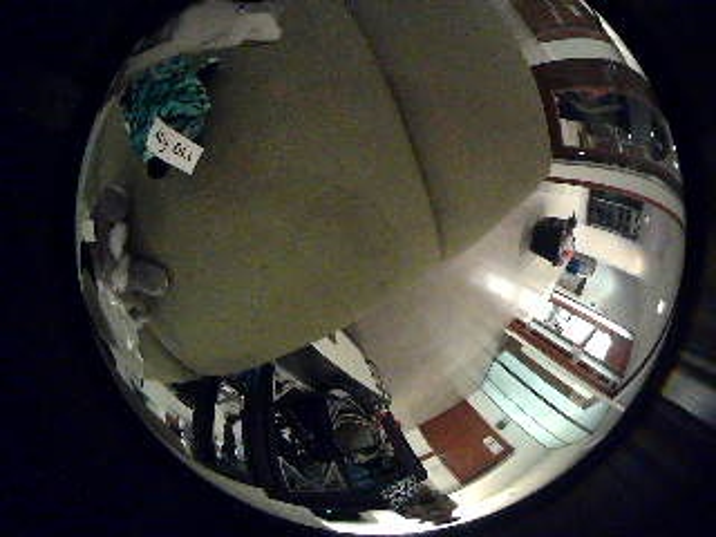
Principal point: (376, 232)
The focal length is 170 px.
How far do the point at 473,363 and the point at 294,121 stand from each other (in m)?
2.857

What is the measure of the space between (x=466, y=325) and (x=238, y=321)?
161.8 cm

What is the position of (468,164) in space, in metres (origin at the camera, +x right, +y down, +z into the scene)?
(0.135, -0.098, 0.224)

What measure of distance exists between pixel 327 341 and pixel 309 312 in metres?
0.350

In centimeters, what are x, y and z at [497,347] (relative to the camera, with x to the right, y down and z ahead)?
(189.4, 188.3, 193.1)

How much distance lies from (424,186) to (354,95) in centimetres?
13.4

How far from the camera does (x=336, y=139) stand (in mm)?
153

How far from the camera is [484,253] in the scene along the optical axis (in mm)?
1056

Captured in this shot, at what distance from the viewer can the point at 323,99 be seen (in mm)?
137

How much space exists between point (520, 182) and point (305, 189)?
16.46 inches

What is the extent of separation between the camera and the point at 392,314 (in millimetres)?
876

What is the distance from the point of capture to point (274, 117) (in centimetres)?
12.5

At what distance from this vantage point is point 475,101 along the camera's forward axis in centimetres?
20.2

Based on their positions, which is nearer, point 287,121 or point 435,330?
point 287,121

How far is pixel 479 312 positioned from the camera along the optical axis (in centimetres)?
127.3

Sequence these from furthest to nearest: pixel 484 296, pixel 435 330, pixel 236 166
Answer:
pixel 484 296 > pixel 435 330 > pixel 236 166

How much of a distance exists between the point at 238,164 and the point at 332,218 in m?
0.110

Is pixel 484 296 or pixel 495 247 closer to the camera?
pixel 495 247

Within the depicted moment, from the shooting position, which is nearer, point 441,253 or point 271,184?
point 271,184

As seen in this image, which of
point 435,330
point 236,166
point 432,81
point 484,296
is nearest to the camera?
point 236,166

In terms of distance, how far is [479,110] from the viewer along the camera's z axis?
0.209 m

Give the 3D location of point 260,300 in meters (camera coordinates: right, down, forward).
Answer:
(-0.139, 0.084, 0.162)

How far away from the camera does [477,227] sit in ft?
0.873
